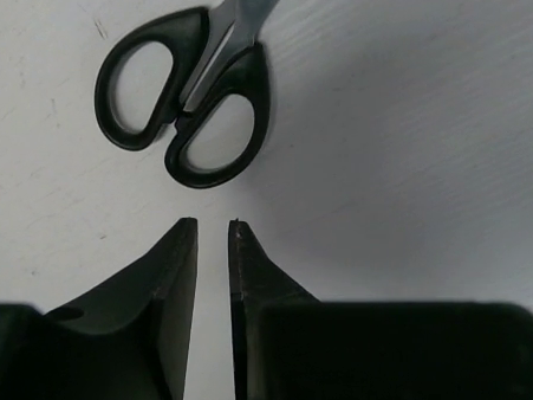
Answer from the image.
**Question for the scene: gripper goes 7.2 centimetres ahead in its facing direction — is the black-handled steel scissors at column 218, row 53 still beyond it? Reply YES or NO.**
NO

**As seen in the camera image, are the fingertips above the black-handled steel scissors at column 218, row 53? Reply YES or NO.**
NO

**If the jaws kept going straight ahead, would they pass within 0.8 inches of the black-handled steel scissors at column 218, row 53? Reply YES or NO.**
NO

